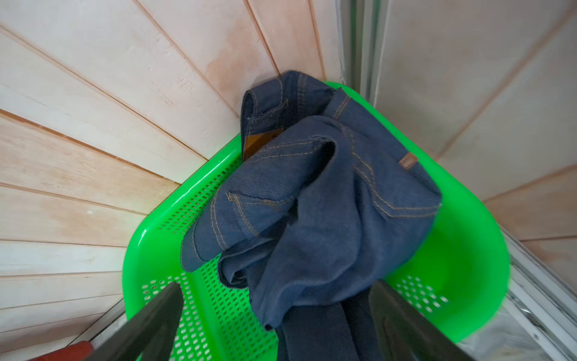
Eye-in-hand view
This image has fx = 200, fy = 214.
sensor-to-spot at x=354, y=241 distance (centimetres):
16.6
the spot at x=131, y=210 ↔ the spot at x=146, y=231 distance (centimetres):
3.6
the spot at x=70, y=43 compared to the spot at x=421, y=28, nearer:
spot at x=70, y=43
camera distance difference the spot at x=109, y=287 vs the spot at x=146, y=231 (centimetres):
8.4
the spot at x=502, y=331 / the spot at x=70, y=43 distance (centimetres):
43.4
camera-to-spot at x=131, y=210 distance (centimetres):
26.6
